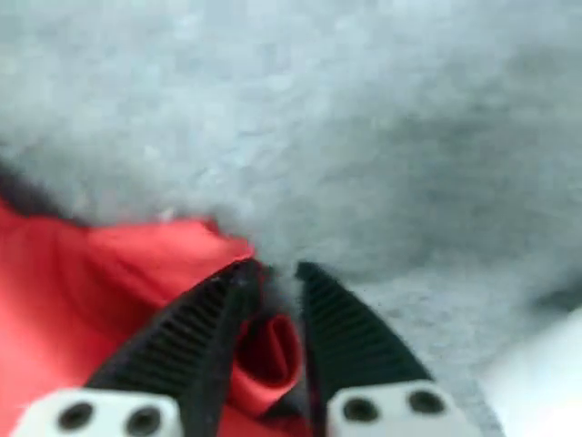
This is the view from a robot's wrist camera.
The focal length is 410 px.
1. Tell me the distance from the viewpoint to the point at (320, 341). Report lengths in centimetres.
9.5 cm
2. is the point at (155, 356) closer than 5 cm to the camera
no
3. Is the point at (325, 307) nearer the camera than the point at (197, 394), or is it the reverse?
the point at (197, 394)
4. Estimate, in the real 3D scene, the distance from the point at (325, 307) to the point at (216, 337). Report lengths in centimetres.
2.8 cm
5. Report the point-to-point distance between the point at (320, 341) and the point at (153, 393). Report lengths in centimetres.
3.7 cm
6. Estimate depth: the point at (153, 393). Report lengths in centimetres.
8.0 cm
